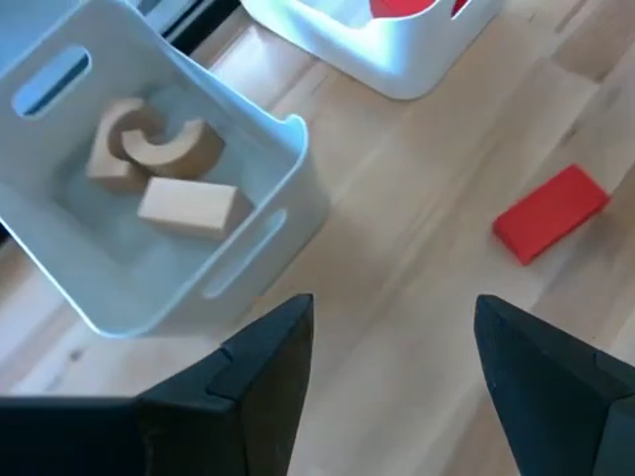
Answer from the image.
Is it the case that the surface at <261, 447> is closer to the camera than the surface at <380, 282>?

Yes.

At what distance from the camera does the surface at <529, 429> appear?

3.0 in.

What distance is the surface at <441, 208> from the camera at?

10.5 in.

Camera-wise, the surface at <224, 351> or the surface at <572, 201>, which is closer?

The surface at <224, 351>.

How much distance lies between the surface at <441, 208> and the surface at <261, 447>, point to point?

8.8 in.

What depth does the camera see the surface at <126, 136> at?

12.1 in.

